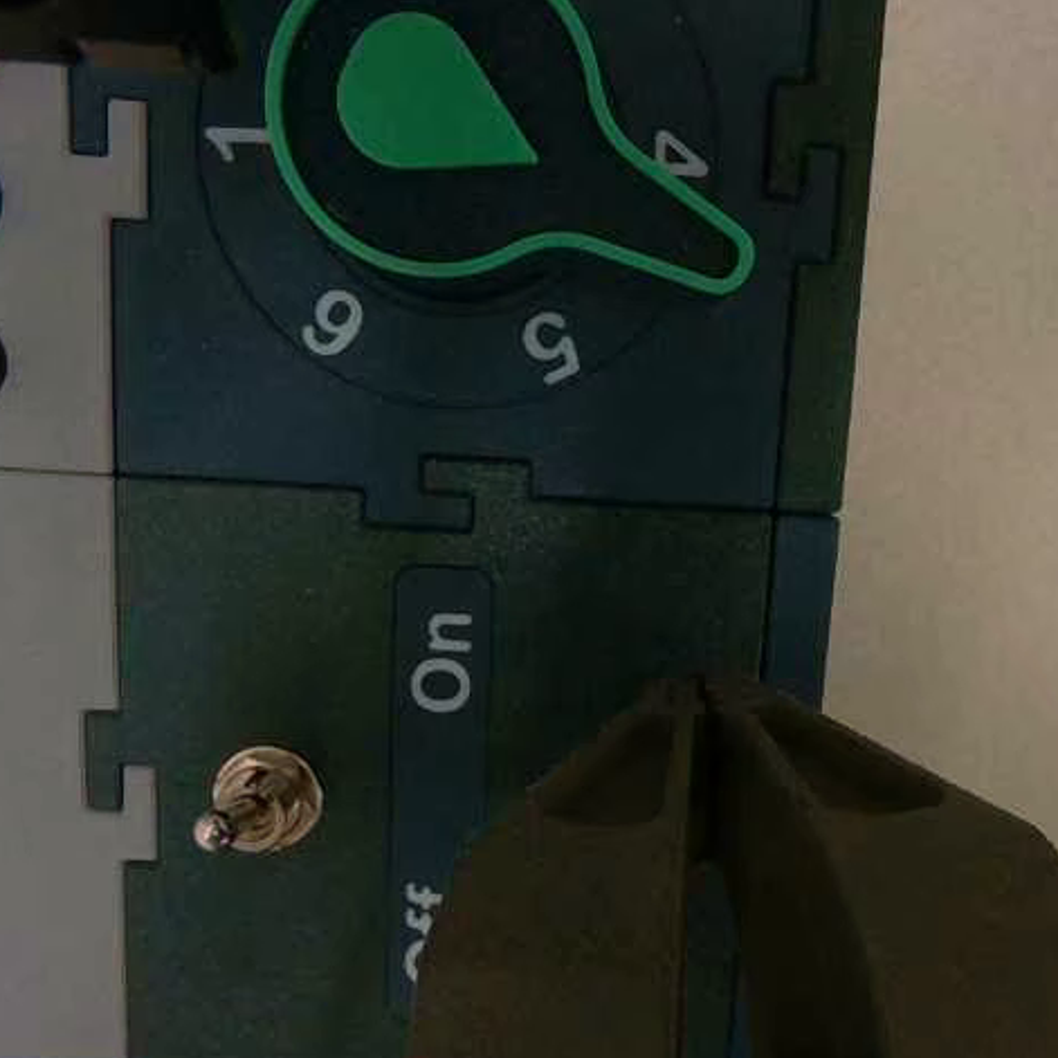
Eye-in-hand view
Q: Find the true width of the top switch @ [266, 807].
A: 1.7cm
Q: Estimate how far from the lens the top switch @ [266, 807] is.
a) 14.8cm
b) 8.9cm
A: a) 14.8cm
